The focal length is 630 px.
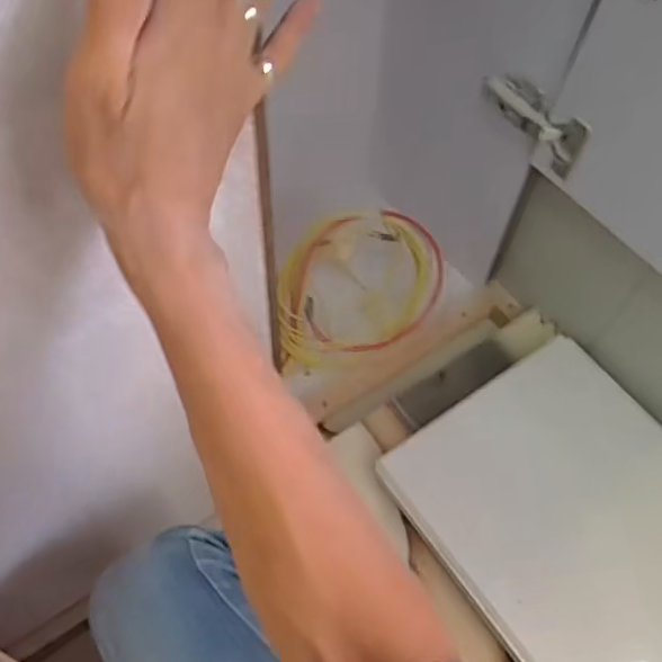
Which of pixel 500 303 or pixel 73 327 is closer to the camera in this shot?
pixel 73 327

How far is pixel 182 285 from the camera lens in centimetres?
27.4

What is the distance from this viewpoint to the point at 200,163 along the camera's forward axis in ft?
0.893

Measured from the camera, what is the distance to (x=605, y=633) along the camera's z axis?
644 millimetres

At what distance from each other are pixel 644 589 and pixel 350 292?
0.464 meters

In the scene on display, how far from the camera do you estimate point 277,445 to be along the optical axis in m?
0.288

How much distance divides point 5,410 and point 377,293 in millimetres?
489

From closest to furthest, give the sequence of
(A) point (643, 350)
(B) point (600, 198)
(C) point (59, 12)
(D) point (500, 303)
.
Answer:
(C) point (59, 12) → (B) point (600, 198) → (A) point (643, 350) → (D) point (500, 303)

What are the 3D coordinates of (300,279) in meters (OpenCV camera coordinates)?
(-0.036, -0.059, 0.730)

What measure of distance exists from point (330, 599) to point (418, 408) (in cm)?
42.9

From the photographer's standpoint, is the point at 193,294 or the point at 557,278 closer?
the point at 193,294

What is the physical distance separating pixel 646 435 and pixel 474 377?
0.620 ft

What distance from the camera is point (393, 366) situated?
785 millimetres

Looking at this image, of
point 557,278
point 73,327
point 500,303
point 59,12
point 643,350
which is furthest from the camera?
point 500,303

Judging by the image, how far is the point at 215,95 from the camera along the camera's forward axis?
0.865 feet

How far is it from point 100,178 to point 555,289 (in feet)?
1.988

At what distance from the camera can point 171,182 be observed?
260 mm

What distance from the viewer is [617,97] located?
20.38 inches

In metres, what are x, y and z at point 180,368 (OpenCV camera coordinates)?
(-0.068, 0.017, 0.285)

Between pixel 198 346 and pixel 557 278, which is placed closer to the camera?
pixel 198 346

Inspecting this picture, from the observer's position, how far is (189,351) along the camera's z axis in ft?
0.922

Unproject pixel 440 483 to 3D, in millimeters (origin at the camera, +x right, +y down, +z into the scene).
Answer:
(119, 166, 686)

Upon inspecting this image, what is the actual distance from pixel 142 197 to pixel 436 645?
241 millimetres
